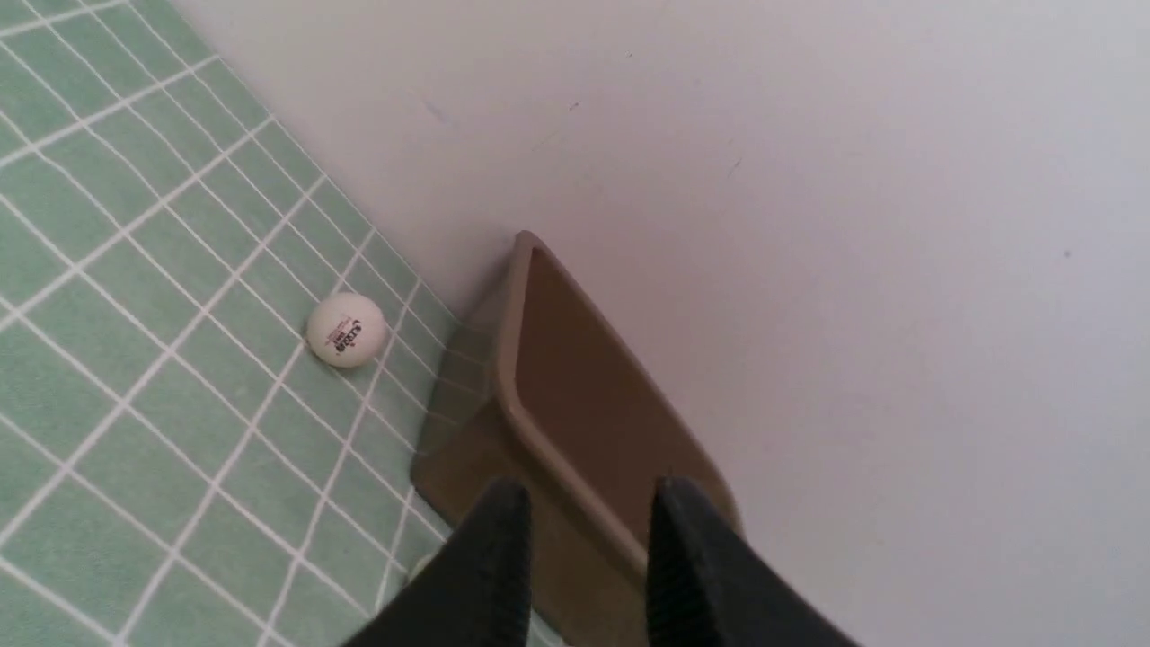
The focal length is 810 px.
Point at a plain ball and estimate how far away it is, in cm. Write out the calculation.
Pixel: (345, 322)
Opposite edges: (316, 354), (375, 305)
Size in the image = √((375 - 316)² + (354 - 305)²) = 77 px
True size ≈ 3.9 cm
Distance from the camera = focal length × true size / size in the image = 810 × 3.9 / 77 = 41.0 cm
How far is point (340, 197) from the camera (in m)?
0.56
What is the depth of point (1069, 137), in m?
0.55
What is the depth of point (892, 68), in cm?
52.9
